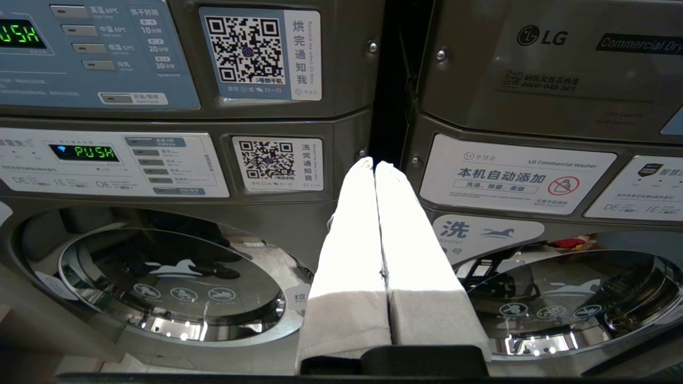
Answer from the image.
[INFO] the QR sticker near (277, 161) width (centimeters): 10.0
[INFO] the QR sticker near (277, 161) camera range (centimeters): 41.3
